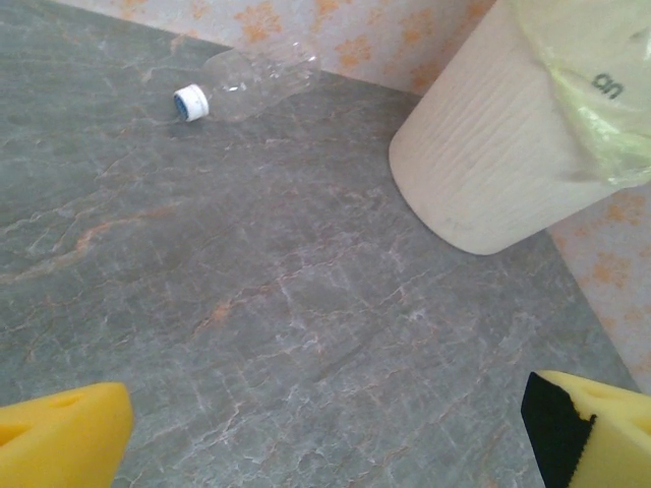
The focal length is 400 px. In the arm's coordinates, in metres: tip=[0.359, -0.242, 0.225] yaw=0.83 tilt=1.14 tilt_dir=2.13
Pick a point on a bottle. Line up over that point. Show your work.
Bottle: at (238, 83)
Spot straight below the gripper: (158, 473)
Offset right in the picture ≈ -0.009 m, ignoring height (the point only appears right of the landing spot because of the viewpoint)
Offset up in the picture ≈ 0.330 m
Picture right, in the arm's axes = (cos(yaw), sin(yaw)) = (cos(0.83), sin(0.83)) = (0.675, 0.738)
Picture up, in the arm's axes = (-sin(yaw), cos(yaw)) = (-0.738, 0.675)
Move = offset right * picture right + offset up * picture up = -0.009 * (0.675, 0.738) + 0.330 * (-0.738, 0.675) = (-0.250, 0.216) m
New position = tip + move = (0.359, -0.242) + (-0.250, 0.216) = (0.109, -0.026) m
Length of the move = sqrt((-0.250)^2 + 0.216^2) = 0.330 m
Lined up before moving (within 0.02 m)? 0.330 >= 0.02, so no
